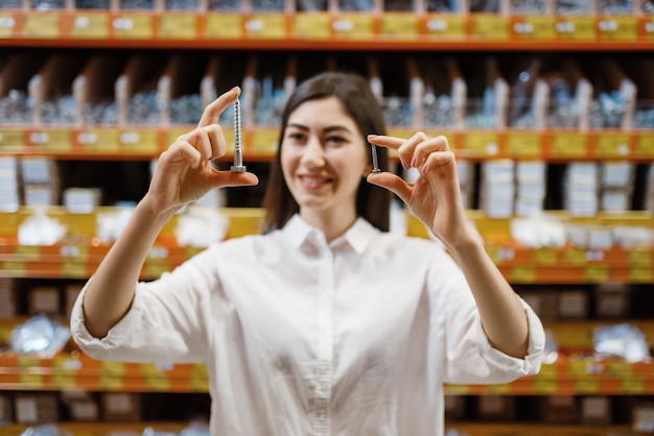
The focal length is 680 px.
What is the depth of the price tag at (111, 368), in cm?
235.2
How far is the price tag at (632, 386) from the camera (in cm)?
235.9
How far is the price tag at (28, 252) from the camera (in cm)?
232.2
